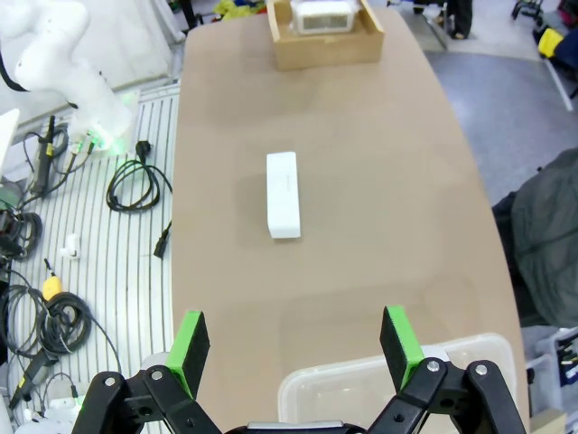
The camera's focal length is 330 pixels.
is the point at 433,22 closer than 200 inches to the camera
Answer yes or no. yes
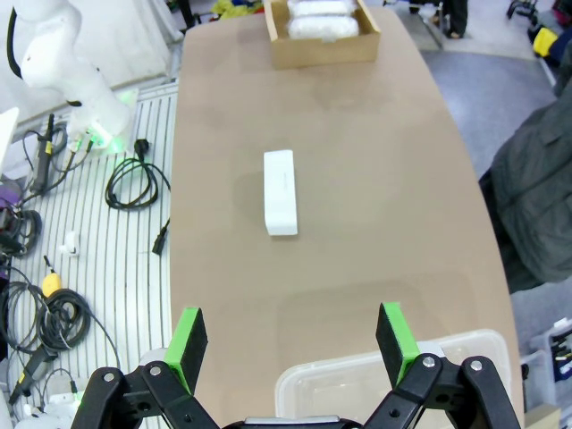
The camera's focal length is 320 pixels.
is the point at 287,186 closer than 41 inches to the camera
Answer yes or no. yes
